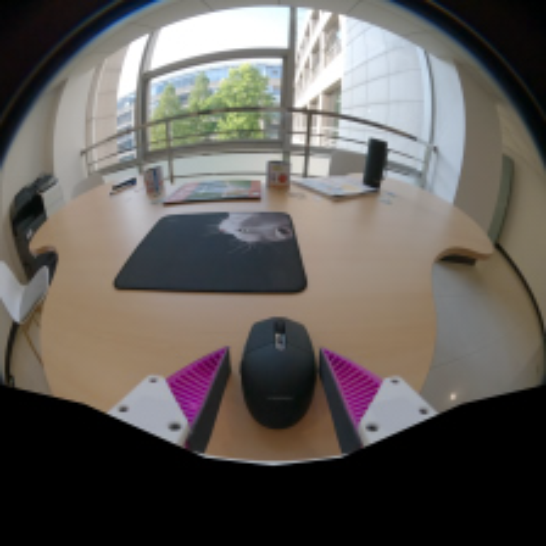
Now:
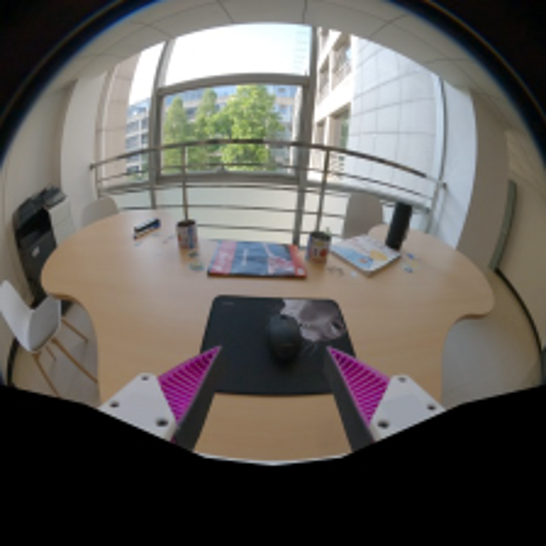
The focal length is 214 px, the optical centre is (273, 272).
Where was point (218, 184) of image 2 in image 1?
[203, 153]
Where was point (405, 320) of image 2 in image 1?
[376, 235]
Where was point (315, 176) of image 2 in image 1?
[300, 139]
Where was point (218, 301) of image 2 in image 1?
[164, 219]
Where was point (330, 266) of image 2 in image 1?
[292, 193]
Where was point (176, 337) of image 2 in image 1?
[116, 249]
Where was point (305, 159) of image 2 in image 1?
[289, 123]
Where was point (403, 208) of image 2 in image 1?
[377, 145]
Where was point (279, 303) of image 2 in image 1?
[223, 216]
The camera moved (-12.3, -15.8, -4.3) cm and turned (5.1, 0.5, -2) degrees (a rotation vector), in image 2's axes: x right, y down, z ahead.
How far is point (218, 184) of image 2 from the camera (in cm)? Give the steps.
Match in image 1: (203, 153)
Lens distortion: too large to triangulate
Estimated depth ~ 182.4 cm
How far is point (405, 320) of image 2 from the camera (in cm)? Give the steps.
Match in image 1: (376, 235)
Lens distortion: too large to triangulate
Estimated depth ~ 46.3 cm
